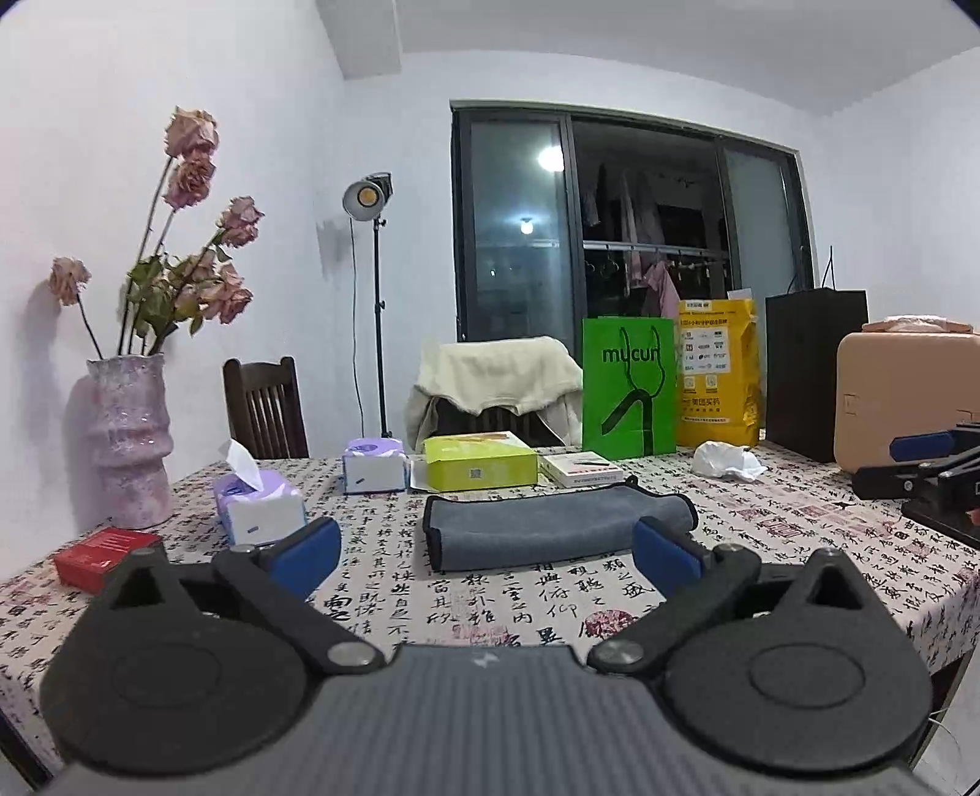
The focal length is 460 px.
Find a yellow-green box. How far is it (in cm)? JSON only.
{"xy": [491, 460], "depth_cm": 69.4}
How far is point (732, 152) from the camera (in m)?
2.320
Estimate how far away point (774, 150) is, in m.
2.298
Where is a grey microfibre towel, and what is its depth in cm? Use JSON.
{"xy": [519, 531], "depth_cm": 44.9}
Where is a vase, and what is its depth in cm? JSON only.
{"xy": [130, 427], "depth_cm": 46.9}
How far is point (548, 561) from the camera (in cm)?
43.3
